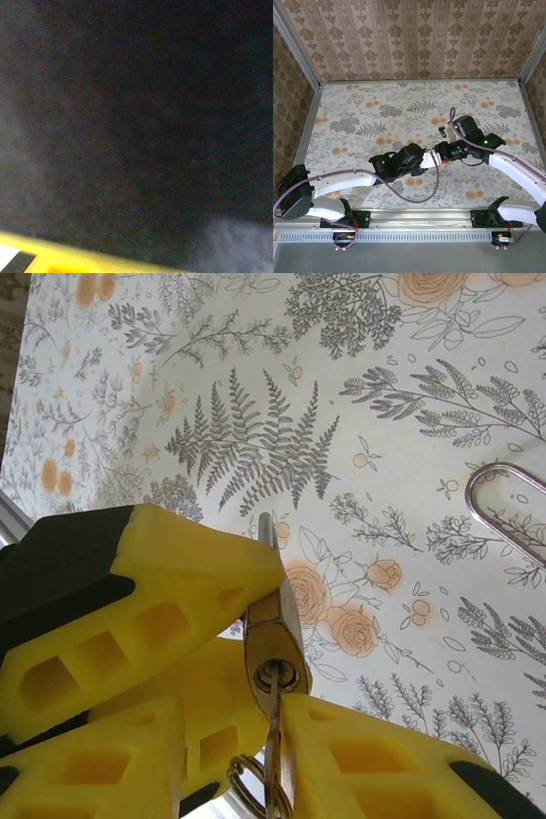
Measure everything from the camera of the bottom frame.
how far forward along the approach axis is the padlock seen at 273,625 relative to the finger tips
0.6 centimetres
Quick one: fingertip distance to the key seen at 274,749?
1.1 centimetres
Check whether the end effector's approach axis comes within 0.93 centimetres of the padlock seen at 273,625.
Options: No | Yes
No
